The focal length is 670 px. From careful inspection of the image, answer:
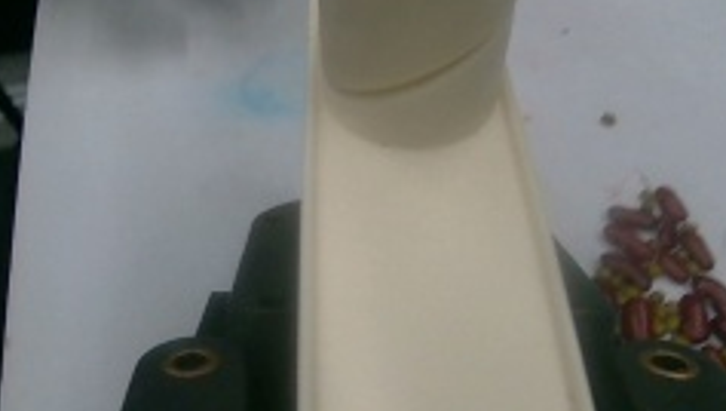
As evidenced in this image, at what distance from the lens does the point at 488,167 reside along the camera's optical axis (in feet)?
0.310

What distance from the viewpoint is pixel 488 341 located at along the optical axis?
76mm

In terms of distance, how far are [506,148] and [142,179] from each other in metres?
0.160

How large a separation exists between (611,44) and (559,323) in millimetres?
237

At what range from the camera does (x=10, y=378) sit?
6.81 inches

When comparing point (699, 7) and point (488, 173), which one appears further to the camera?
point (699, 7)

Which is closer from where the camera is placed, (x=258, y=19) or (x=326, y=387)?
(x=326, y=387)

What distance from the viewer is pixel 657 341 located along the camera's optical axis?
3.05 inches

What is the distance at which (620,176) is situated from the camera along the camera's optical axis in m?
0.231

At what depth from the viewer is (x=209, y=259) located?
203mm

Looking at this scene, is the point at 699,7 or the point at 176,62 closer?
the point at 176,62

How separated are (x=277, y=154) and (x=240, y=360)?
16.7cm

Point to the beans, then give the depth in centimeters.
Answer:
(693, 320), 18.8 centimeters

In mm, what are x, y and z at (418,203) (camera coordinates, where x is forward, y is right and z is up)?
(90, 7, 0)

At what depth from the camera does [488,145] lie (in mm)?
97

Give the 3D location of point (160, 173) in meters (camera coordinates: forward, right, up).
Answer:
(0.227, -0.069, 0.011)

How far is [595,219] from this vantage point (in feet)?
0.715

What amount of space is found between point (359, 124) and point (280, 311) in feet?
0.101
